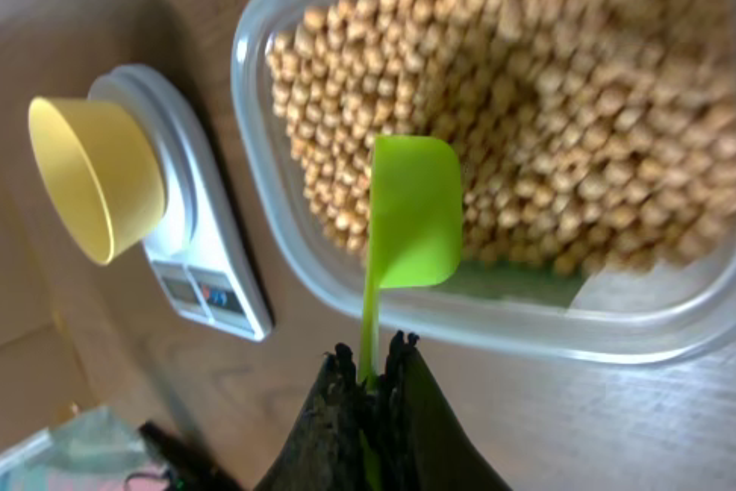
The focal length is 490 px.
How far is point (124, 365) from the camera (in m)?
0.768
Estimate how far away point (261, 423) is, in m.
0.466
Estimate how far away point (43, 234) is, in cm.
84.5
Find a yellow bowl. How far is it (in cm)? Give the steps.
Location: (93, 147)
Edges: (64, 99), (135, 241)
Span in the image = √((135 - 64)² + (241 - 99)²) = 159 px
Actual span ≈ 10.0 cm
Depth = focal length · actual span / span in the image = 490 · 10.0 / 159 = 30.8 cm
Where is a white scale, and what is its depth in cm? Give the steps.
Location: (193, 246)
Edges: (128, 65), (226, 331)
Span in the image = √((226 - 128)² + (331 - 65)²) = 283 px
Actual span ≈ 21.8 cm
Depth = focal length · actual span / span in the image = 490 · 21.8 / 283 = 37.7 cm
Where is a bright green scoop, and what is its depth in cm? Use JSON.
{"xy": [415, 179], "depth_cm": 12.5}
